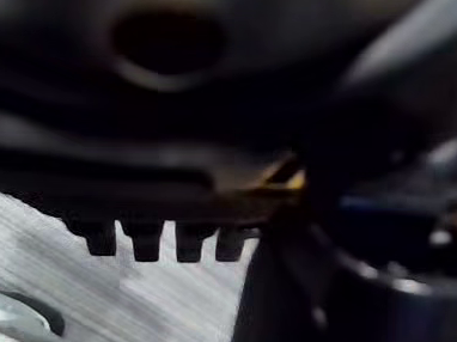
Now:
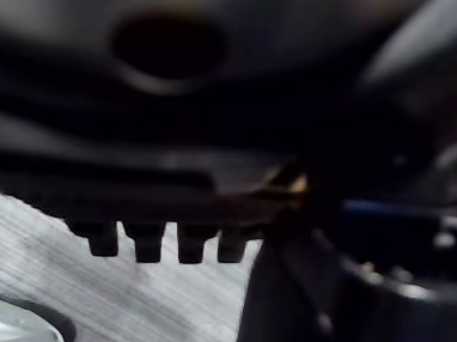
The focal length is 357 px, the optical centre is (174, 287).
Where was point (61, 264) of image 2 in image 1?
[52, 259]
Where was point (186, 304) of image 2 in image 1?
[172, 301]
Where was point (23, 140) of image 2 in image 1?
on the gripper
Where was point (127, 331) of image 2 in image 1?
[114, 326]
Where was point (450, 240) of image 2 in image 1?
on the gripper
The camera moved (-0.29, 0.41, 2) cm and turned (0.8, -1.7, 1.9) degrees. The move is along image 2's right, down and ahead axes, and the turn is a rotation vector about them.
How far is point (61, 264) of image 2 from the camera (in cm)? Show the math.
Same point in image 1: (52, 259)
Lens distortion: small
Corrected for the turn = (52, 259) rotated by (-0.8, 1.7, -1.9) degrees = (63, 268)
Disparity in y = 268 - 264 = 4 px, too small to triangulate
Depth ≈ 58.6 cm
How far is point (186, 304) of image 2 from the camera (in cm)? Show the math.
Same point in image 1: (172, 301)
Lens distortion: small
Corrected for the turn = (172, 301) rotated by (-0.8, 1.7, -1.9) degrees = (183, 306)
Disparity in x = 183 - 186 = -3 px, too small to triangulate
Depth ≈ 67.7 cm
